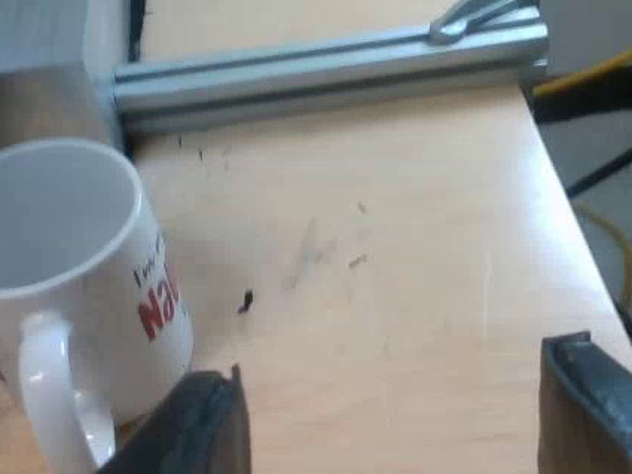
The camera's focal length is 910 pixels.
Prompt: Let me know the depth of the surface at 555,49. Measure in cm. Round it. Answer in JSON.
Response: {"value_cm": 158}

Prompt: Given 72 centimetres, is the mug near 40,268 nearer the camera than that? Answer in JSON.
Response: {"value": true}

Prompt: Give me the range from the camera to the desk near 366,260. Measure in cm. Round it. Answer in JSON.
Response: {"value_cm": 44}

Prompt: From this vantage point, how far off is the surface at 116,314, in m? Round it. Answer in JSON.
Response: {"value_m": 0.34}

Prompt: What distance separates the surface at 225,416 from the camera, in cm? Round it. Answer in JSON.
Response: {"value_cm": 11}

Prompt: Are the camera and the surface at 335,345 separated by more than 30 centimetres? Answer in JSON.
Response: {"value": true}

